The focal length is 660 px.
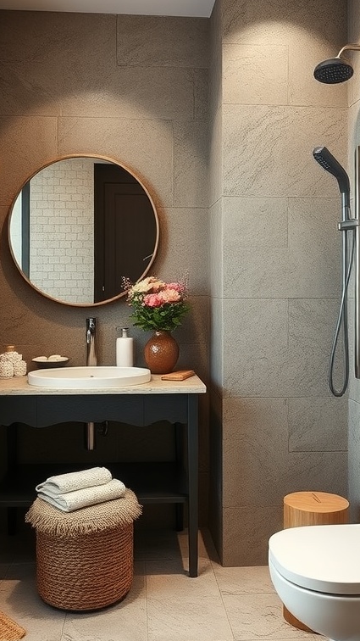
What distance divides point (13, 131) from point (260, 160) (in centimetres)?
123

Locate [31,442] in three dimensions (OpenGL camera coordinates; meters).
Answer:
(-0.74, -0.60, -3.30)

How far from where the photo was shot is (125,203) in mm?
3256

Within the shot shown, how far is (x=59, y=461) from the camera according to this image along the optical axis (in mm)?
3323

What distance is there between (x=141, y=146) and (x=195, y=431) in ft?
4.71

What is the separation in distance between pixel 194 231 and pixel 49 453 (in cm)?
132

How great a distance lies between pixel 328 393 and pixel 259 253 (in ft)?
2.28

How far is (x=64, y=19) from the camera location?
322cm

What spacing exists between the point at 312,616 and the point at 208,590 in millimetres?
1076

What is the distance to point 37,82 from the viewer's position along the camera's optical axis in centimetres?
321

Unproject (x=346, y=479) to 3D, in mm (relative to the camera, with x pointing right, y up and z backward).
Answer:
(749, -712, -2994)

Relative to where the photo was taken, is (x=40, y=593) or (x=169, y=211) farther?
(x=169, y=211)

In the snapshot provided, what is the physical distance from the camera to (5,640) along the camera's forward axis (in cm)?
232

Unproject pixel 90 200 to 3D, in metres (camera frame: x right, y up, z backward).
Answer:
(-0.44, 0.59, -3.24)

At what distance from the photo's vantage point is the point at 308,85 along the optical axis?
2.93m

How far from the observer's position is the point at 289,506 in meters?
2.55

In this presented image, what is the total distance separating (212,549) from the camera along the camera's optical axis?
314cm

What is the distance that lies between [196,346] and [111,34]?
1.61 meters

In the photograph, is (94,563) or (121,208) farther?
(121,208)

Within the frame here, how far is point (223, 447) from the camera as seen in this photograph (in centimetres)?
294
